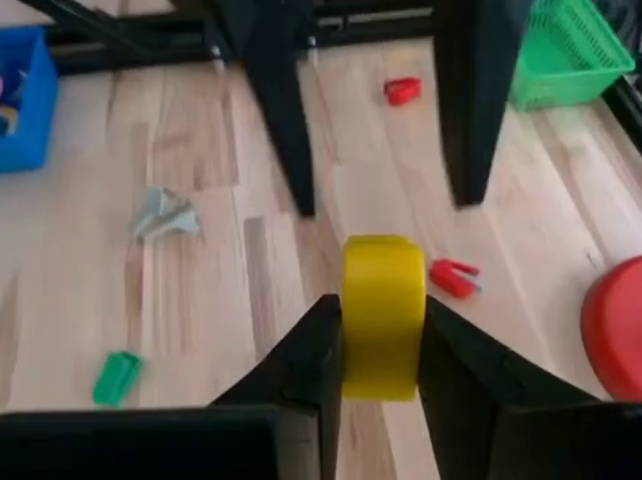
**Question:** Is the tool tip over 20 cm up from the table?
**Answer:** yes

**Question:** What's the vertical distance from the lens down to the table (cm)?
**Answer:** It's 34.4 cm up.

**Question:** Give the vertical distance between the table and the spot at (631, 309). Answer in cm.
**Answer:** Its height is 2.7 cm.

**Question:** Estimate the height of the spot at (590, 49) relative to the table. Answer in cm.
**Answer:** Its height is 3.5 cm.

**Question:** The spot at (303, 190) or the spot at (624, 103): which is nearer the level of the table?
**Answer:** The spot at (624, 103) is lower.

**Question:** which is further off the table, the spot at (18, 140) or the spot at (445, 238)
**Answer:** The spot at (18, 140) is higher.

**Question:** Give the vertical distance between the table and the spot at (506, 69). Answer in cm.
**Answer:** Its height is 27.9 cm.

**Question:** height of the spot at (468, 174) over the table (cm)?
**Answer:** Its height is 26.5 cm.

